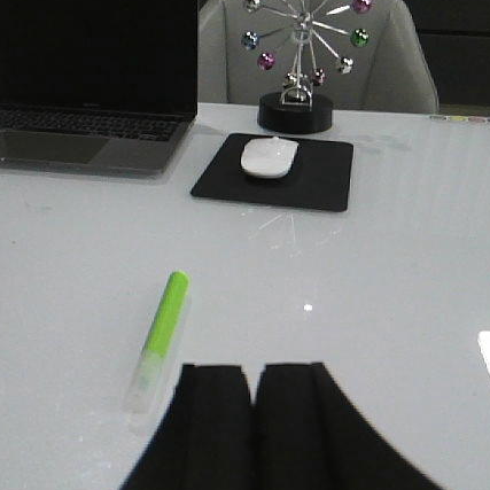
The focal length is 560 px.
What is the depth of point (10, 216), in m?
0.539
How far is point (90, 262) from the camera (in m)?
0.473
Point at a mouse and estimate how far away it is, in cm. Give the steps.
Pixel: (266, 157)
Edges: (243, 151), (291, 163)
Size in pixels = √((291 − 243)² + (163 − 151)²) = 49 px
Real size ≈ 5.7 cm
Distance from the camera = focal length × real size / size in pixels = 560 × 5.7 / 49 = 65.1 cm
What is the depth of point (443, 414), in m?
0.336
